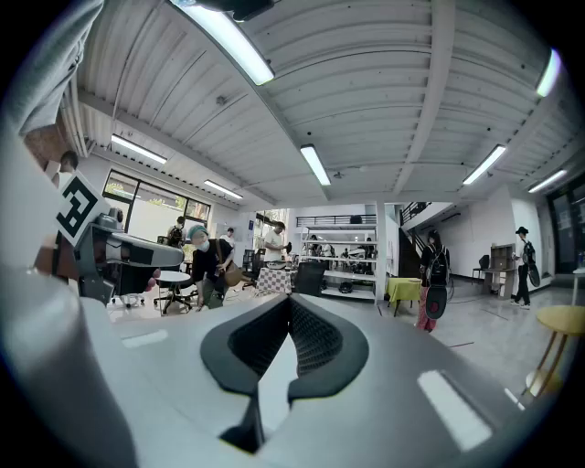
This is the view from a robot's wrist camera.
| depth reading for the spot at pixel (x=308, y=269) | 2.2 metres |
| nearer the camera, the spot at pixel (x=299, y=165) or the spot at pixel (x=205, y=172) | the spot at pixel (x=299, y=165) |
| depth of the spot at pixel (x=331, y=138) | 2.1 metres |
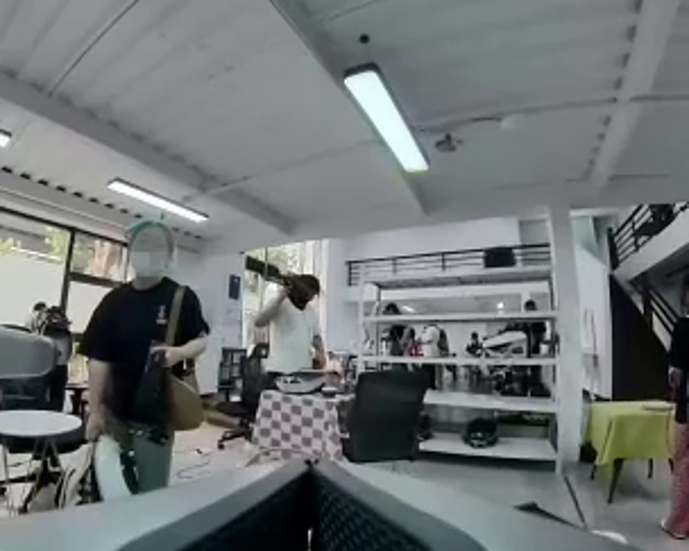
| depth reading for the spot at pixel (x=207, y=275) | 5.7 metres |
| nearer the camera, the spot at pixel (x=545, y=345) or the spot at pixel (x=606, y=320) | the spot at pixel (x=545, y=345) |
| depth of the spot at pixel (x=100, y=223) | 4.7 metres |
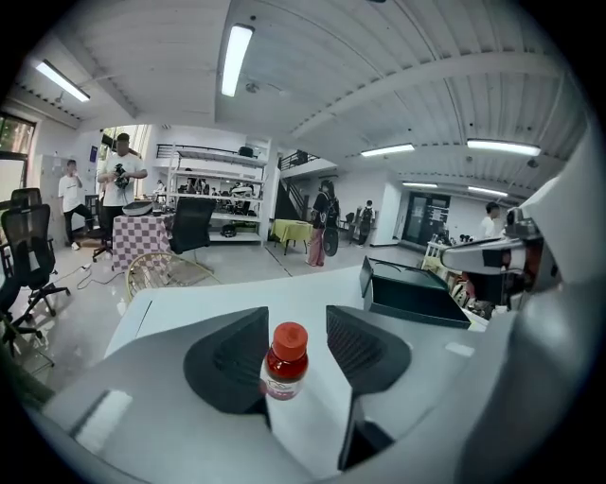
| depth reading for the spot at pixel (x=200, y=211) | 1.4 metres |
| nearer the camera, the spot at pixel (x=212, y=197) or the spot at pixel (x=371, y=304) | the spot at pixel (x=371, y=304) |
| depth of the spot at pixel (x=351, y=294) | 0.4 metres |
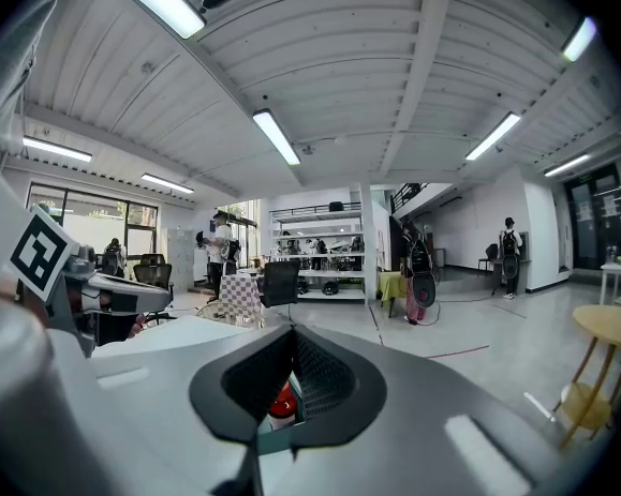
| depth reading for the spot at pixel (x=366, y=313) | 2.7 metres |
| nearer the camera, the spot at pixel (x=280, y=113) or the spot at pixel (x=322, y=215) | the spot at pixel (x=280, y=113) |
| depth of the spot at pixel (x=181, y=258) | 4.3 metres |
